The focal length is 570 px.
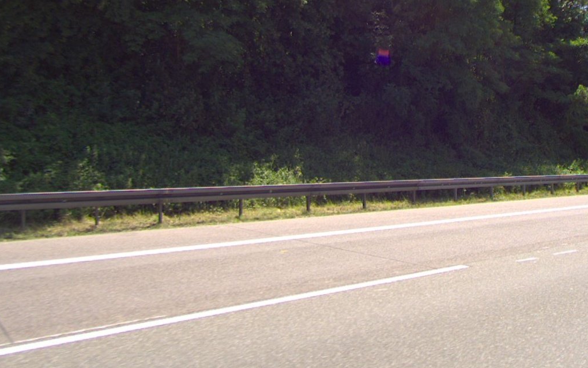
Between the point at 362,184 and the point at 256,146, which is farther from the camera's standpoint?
the point at 256,146

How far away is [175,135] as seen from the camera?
18.0m

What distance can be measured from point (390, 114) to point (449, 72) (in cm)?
370

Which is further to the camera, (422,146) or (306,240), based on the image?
(422,146)

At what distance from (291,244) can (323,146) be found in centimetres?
1157

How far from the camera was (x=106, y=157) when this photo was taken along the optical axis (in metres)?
15.2

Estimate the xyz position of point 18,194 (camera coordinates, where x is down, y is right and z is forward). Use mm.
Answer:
(177, -5105, 11533)

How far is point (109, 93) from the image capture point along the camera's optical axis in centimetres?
1886

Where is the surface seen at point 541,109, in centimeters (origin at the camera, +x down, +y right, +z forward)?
(-440, 1541, 3388)

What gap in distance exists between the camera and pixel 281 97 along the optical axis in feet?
72.9

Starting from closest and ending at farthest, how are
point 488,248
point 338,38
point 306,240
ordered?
point 488,248
point 306,240
point 338,38

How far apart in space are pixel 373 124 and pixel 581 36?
15285 millimetres

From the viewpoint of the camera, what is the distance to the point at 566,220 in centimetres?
1248

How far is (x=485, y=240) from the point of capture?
9802 mm

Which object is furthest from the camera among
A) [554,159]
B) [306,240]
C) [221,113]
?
[554,159]

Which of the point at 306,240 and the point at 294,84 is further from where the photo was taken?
the point at 294,84

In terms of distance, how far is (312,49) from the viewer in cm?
2232

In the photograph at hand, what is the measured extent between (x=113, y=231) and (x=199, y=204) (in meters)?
3.55

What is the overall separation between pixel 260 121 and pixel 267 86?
2443 millimetres

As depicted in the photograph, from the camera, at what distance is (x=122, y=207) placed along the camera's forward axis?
14470mm

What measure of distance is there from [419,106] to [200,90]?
9028mm

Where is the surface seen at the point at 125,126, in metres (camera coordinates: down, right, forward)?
(-1.65, -4.86, 17.51)

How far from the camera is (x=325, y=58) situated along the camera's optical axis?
22084mm
